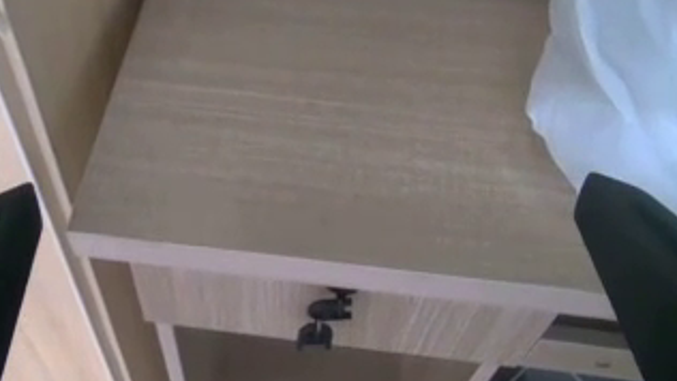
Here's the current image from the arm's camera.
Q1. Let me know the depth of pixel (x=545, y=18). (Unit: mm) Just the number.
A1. 570

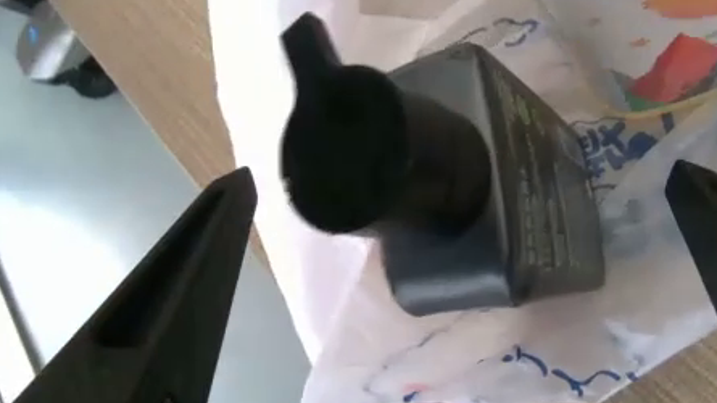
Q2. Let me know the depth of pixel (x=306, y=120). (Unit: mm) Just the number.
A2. 100

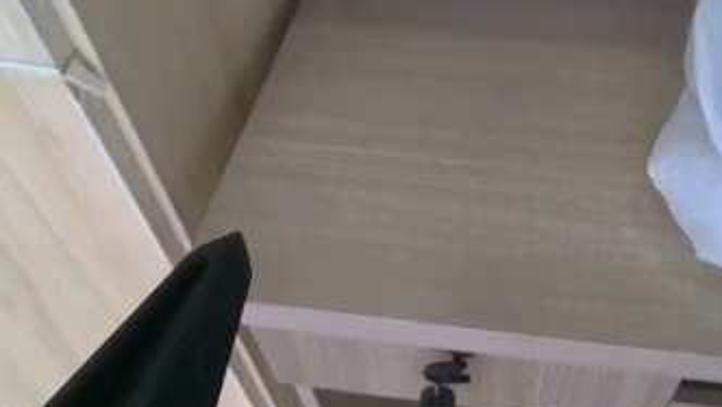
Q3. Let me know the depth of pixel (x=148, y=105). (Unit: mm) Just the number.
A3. 465

